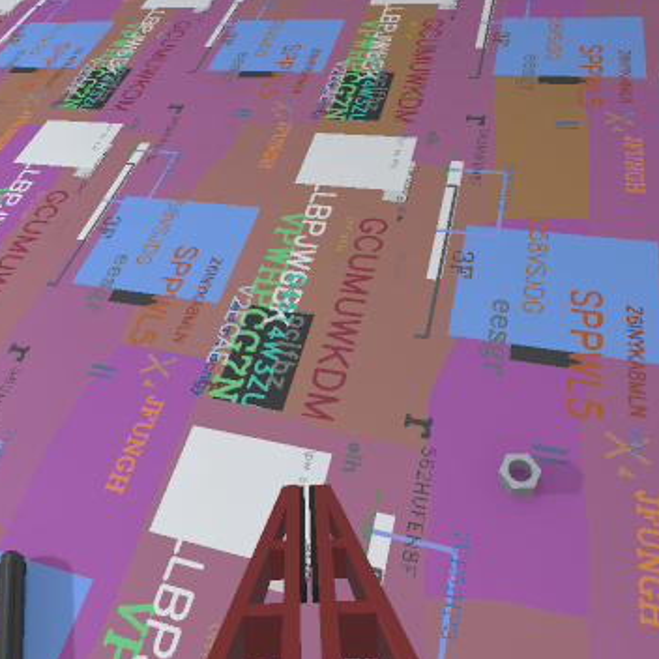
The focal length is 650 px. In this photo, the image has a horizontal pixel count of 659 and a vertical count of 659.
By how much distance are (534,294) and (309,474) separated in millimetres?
128

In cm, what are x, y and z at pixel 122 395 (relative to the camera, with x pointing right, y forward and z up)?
(-9.4, 29.2, -2.9)

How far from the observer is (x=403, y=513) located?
24.6 cm

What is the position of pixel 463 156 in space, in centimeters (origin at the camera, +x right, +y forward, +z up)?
(7.4, 35.3, 9.6)

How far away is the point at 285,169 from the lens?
1.203ft

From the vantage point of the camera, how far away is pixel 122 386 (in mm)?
295

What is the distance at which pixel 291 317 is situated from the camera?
30.5cm

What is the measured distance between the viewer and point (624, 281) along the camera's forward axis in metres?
0.291

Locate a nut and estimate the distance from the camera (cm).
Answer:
[519,463], 24.8 cm

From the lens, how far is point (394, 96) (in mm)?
393

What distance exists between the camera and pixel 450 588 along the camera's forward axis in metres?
0.230

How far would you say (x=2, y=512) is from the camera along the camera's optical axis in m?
0.267
